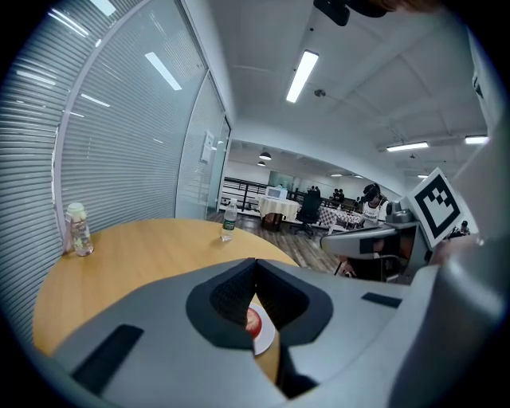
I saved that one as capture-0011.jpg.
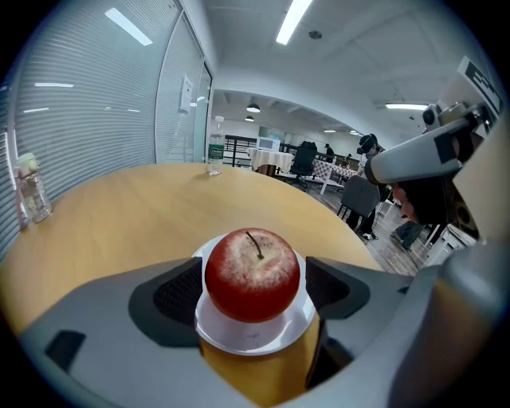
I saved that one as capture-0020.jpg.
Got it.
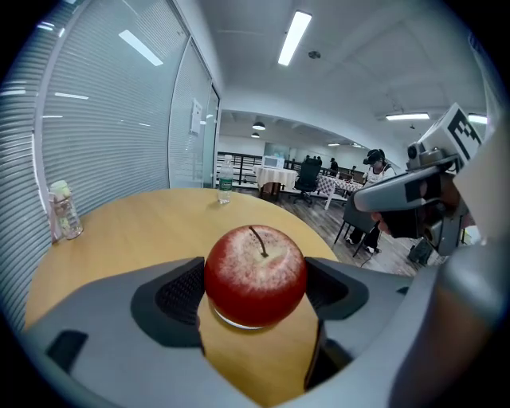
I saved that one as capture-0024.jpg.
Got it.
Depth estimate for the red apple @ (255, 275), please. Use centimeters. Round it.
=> 5 cm
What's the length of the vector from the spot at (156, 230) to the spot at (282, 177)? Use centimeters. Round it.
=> 224 cm
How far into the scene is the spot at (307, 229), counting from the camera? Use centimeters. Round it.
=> 45 cm
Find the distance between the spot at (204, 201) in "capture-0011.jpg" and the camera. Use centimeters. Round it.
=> 219 cm
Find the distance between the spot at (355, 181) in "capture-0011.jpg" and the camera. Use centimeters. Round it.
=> 479 cm
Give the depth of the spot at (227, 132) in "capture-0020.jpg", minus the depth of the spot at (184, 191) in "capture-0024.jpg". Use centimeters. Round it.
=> 342 cm
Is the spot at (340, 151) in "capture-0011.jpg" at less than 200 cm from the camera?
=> nope
